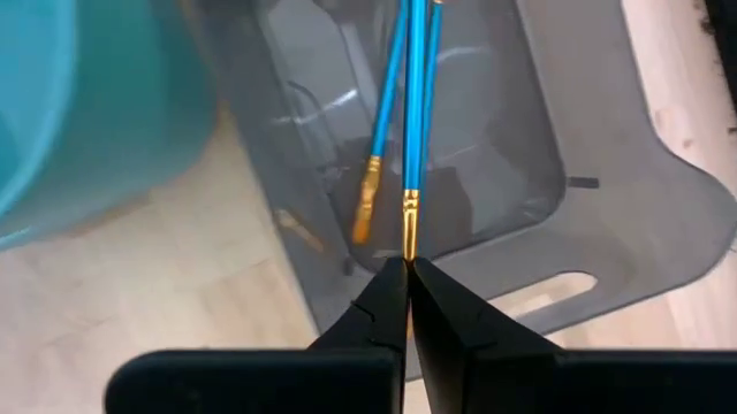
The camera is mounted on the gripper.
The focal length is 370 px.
farther from viewpoint pixel (265,281) vs pixel (32,188)	Pixel (265,281)
line length pixel (61,132) to pixel (265,281)	13.4cm
Euclidean distance pixel (545,205) to pixel (278,145)	13.8cm
distance camera to pixel (278,145)	18.6cm
pixel (337,16) depth value	17.9cm
